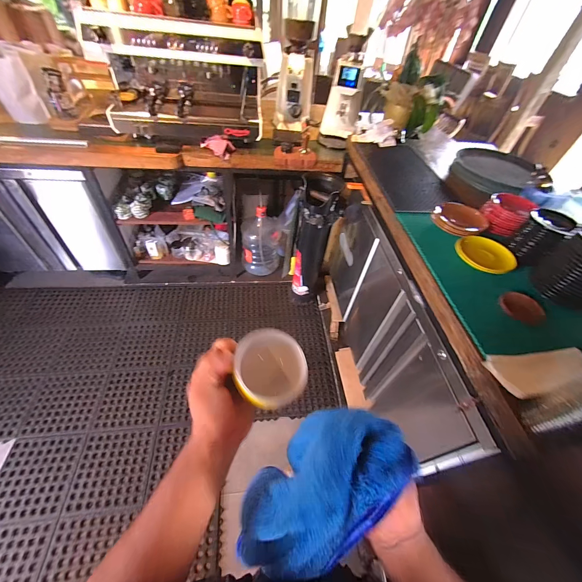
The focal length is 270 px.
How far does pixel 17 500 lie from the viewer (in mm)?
1127

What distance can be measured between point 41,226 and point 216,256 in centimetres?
99.4

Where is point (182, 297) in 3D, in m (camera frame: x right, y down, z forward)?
(-0.760, 0.049, 1.899)

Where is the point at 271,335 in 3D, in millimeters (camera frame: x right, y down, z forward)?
(-26, 60, 364)

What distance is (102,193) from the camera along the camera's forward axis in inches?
58.52

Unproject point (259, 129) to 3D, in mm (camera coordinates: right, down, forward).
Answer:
(-157, -810, 1352)

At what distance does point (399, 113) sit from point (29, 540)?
2.613m

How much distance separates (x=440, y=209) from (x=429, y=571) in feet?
2.898

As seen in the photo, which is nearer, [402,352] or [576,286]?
[576,286]

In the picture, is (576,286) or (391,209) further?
(391,209)

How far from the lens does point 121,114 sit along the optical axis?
4.195 ft

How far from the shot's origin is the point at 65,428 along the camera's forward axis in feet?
4.288

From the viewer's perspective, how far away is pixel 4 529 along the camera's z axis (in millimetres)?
1074

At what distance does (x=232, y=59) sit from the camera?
46.50 inches

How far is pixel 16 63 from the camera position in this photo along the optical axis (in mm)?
1250

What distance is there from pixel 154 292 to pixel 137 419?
0.865 m

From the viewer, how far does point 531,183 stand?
901 mm

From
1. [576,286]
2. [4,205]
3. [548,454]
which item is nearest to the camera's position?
[548,454]

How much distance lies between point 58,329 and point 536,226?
7.709 ft

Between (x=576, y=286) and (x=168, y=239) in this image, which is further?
(x=168, y=239)

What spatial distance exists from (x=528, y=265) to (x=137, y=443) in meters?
1.716

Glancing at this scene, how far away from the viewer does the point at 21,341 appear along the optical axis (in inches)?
63.43

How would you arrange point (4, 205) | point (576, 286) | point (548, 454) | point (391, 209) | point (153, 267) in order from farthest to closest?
point (153, 267) → point (4, 205) → point (391, 209) → point (576, 286) → point (548, 454)
